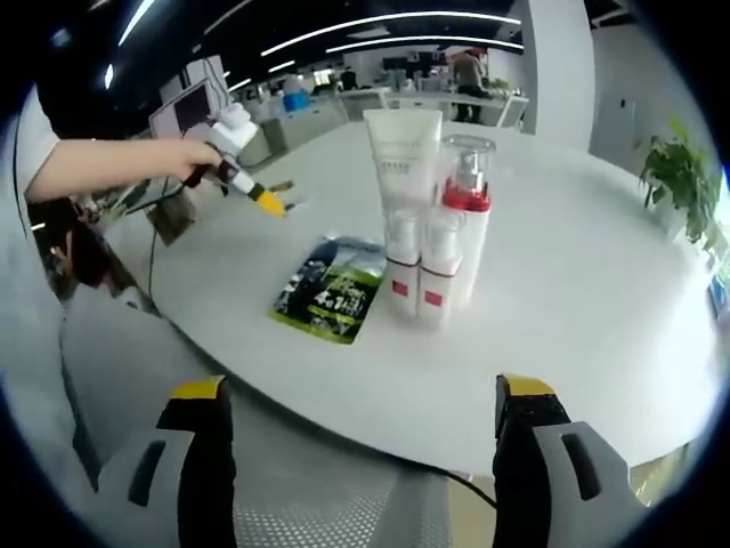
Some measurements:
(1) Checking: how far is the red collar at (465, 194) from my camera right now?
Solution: 157 mm
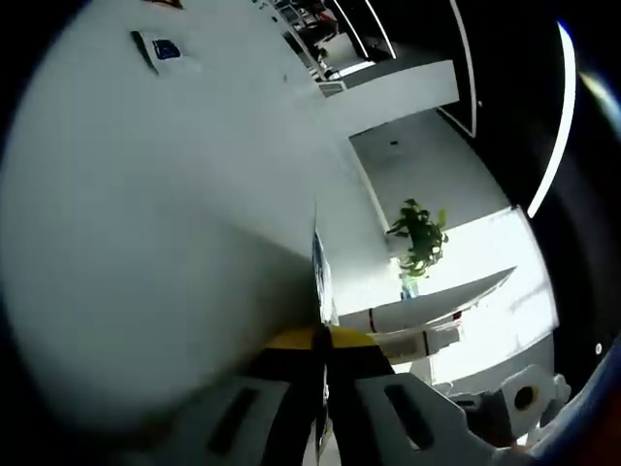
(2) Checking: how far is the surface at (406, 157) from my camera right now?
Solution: 2901 mm
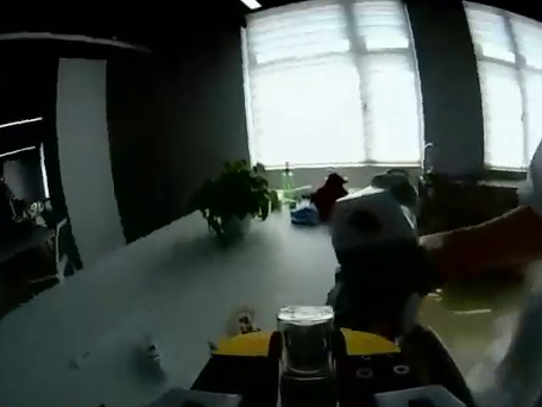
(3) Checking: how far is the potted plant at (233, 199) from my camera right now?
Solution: 1065 mm
